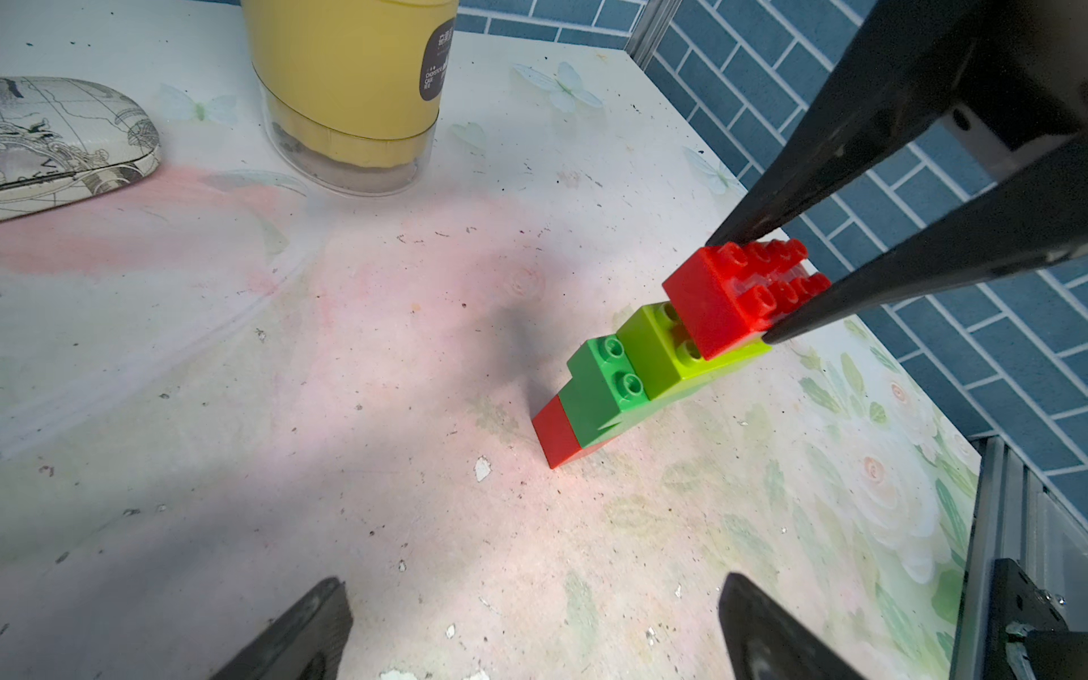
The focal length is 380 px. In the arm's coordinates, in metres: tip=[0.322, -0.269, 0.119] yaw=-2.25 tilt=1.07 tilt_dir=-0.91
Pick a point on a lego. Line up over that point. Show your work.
Lego: at (734, 289)
Going straight down, the gripper lands at: (444, 596)
Offset right in the image: about 0.049 m
Offset up in the image: about 0.072 m
Image right, in the arm's axes = (cos(yaw), sin(yaw)) = (cos(-2.25), sin(-2.25)) = (-0.628, -0.778)
Image up, in the arm's axes = (-sin(yaw), cos(yaw)) = (0.778, -0.628)
Move = offset right * image right + offset up * image up = 0.049 * (-0.628, -0.778) + 0.072 * (0.778, -0.628) = (0.025, -0.083) m
Target = tip + move = (0.322, -0.269) + (0.025, -0.083) = (0.347, -0.352) m
Length of the move = sqrt(0.025^2 + (-0.083)^2) = 0.087 m
Lined up to begin with (within 0.02 m)? 0.087 >= 0.02, so no
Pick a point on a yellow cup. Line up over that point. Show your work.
Yellow cup: at (349, 60)
Going straight down, the gripper lands at: (444, 596)
Offset right in the image: about -0.092 m
Offset up in the image: about 0.215 m
Image right, in the arm's axes = (cos(yaw), sin(yaw)) = (cos(-2.25), sin(-2.25)) = (-0.628, -0.778)
Image up, in the arm's axes = (-sin(yaw), cos(yaw)) = (0.778, -0.628)
Move = offset right * image right + offset up * image up = -0.092 * (-0.628, -0.778) + 0.215 * (0.778, -0.628) = (0.225, -0.063) m
Target = tip + move = (0.322, -0.269) + (0.225, -0.063) = (0.547, -0.332) m
Length of the move = sqrt(0.225^2 + (-0.063)^2) = 0.234 m
Lined up to begin with (within 0.02 m)? 0.234 >= 0.02, so no
